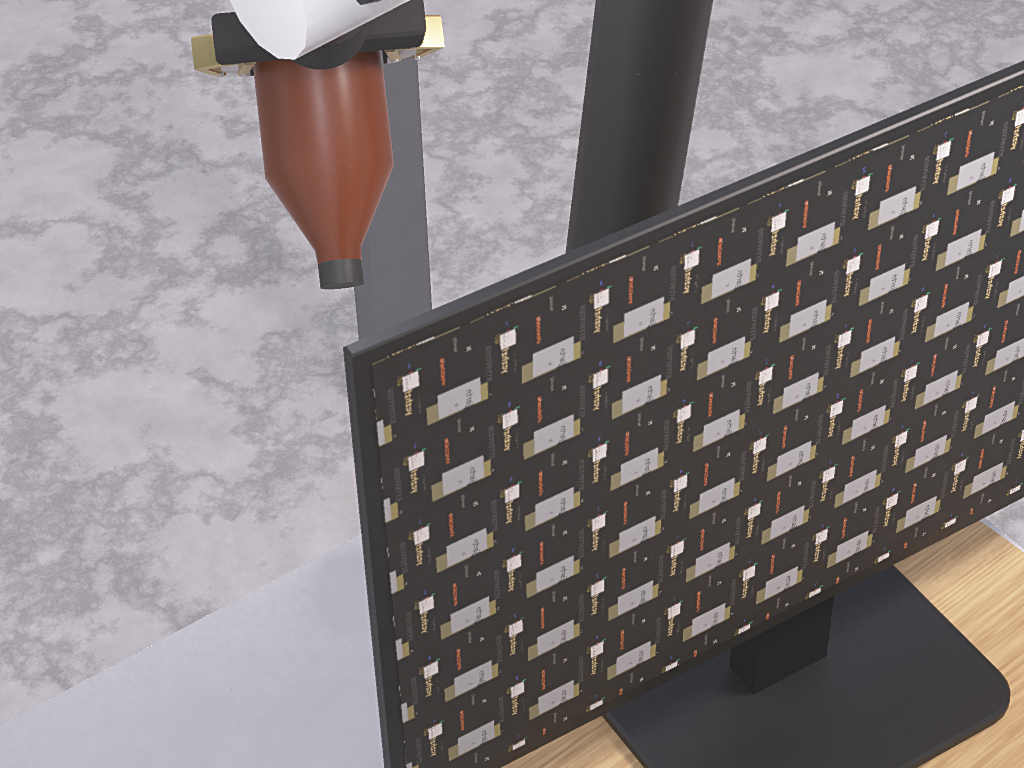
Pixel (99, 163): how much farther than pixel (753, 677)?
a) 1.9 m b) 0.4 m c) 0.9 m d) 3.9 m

a) 1.9 m

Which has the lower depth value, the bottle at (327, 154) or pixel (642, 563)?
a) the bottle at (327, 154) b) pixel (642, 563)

b) pixel (642, 563)

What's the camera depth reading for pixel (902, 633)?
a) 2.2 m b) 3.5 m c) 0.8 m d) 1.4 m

d) 1.4 m

